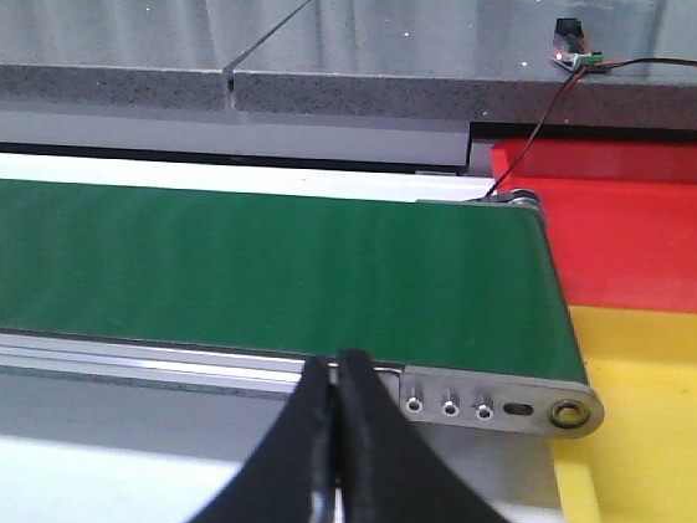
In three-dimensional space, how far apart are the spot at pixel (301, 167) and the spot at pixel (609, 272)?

Around 300 millimetres.

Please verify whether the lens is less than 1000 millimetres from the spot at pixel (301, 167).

Yes.

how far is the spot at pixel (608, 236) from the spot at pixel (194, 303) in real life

Around 325 millimetres.

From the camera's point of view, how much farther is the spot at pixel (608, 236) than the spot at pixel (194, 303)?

Around 173 millimetres.

